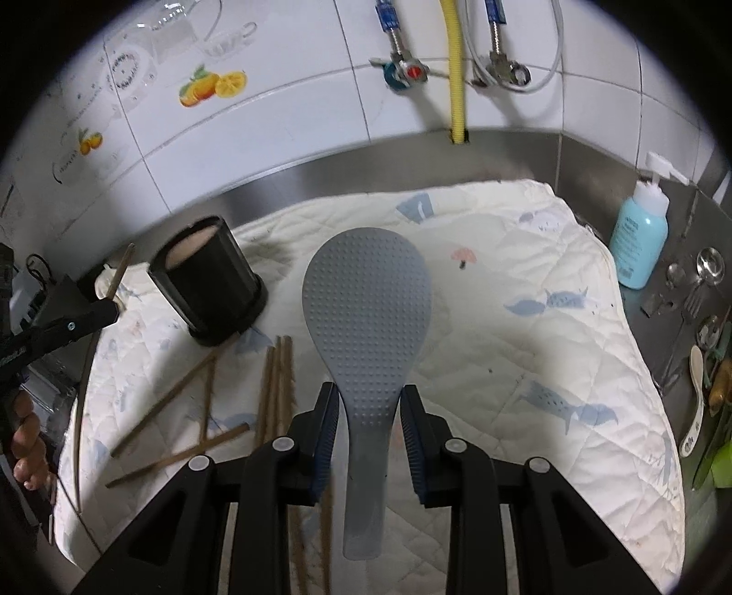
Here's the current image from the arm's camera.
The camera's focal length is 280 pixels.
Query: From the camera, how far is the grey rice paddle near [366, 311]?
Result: 139 millimeters or so.
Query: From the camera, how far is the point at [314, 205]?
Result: 357 millimeters or so.
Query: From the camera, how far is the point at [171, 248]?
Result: 272 millimeters or so.
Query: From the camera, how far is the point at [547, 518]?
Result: 44 millimeters or so.
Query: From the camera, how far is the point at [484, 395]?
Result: 190 millimeters or so.
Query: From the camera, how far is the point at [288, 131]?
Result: 306 millimeters or so.
